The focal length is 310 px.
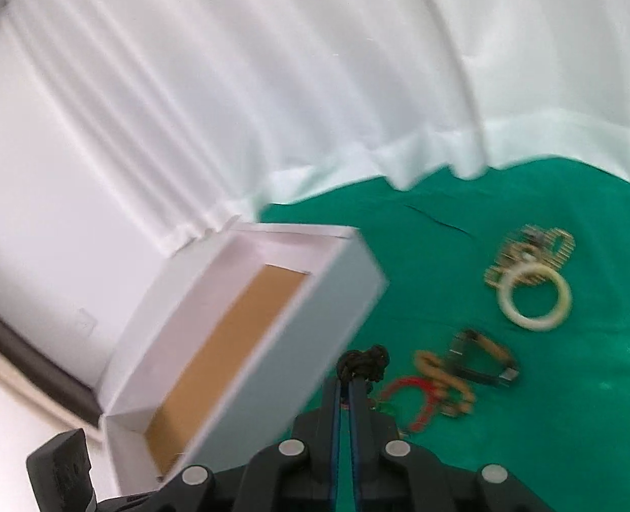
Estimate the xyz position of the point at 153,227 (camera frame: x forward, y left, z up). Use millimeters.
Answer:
(1180, 673, 139)

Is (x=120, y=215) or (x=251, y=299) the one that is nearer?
(x=251, y=299)

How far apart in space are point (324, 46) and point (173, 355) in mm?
617

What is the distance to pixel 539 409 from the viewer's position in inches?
7.84

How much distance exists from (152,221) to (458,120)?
1.151 m

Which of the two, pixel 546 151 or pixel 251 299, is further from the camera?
pixel 251 299

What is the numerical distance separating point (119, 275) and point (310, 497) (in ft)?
4.412

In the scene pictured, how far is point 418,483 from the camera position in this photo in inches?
2.17

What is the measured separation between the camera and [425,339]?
12.83 inches

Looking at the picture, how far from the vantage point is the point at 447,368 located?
0.903 feet

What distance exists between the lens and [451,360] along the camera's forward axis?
282 millimetres

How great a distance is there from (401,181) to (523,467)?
0.516 m

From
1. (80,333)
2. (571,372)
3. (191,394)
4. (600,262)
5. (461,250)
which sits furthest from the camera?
(80,333)

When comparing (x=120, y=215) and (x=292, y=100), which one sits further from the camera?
(x=120, y=215)

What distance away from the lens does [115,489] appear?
28.4 centimetres

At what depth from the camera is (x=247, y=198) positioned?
0.816 meters

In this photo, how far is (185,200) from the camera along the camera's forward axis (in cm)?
103.0

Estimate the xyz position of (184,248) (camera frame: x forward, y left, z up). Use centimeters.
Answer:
(118.7, 52.7, 4.1)

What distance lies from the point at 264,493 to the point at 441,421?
10.02 inches

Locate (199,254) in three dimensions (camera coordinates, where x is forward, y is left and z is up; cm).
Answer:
(100.5, 38.9, 1.2)

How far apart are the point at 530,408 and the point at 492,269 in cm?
18.1

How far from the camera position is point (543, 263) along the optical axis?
297 millimetres

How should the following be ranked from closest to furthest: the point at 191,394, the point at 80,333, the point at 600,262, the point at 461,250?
the point at 600,262
the point at 461,250
the point at 191,394
the point at 80,333
